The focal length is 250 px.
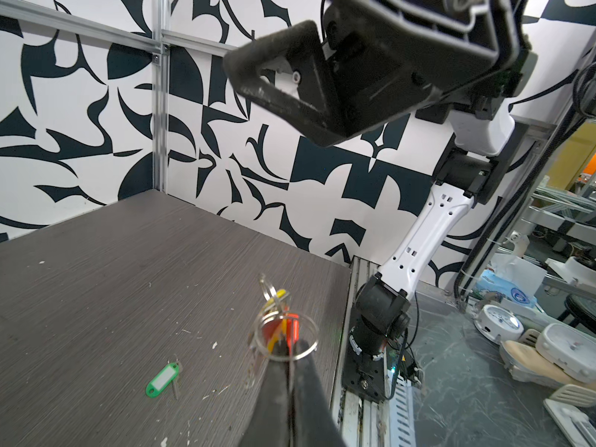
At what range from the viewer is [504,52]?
0.356 feet

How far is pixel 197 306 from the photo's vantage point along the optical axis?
0.491 metres

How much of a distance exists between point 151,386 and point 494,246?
77.8 cm

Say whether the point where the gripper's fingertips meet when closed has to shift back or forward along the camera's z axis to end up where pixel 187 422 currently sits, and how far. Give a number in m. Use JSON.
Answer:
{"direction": "forward", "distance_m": 0.238}

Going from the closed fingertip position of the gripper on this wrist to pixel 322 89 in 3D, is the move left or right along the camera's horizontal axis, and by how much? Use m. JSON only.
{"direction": "right", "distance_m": 0.018}

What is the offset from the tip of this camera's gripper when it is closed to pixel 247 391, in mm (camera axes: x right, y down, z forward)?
(-73, 191, 290)

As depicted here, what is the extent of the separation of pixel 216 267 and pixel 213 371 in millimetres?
241

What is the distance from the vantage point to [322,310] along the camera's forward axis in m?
0.569

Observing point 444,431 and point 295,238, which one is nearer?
point 444,431

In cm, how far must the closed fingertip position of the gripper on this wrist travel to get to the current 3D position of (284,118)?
10.1

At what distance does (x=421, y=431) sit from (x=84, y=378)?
1.632 feet

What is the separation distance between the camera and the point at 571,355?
51.3 centimetres

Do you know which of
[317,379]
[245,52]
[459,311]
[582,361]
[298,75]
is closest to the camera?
[317,379]

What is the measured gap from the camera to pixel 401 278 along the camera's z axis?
0.427 metres

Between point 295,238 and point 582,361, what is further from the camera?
point 295,238

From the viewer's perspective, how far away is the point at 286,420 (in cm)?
6.4

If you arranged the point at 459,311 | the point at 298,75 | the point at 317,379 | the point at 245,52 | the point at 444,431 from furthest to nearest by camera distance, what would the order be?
the point at 459,311 → the point at 444,431 → the point at 298,75 → the point at 245,52 → the point at 317,379

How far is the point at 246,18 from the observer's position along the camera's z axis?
2.072 feet

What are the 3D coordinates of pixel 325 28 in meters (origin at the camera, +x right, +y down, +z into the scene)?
(0.016, -0.107, 0.143)

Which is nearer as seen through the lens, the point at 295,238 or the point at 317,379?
the point at 317,379

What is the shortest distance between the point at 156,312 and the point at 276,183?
465 millimetres

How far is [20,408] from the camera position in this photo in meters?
0.302

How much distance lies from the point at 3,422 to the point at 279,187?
0.656 m

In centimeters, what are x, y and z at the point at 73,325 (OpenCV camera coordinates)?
(-36.6, 15.4, 39.9)

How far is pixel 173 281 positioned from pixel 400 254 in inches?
17.95

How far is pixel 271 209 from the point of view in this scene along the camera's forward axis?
81.9 cm

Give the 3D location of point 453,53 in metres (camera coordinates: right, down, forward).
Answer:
(0.057, -0.059, 0.092)
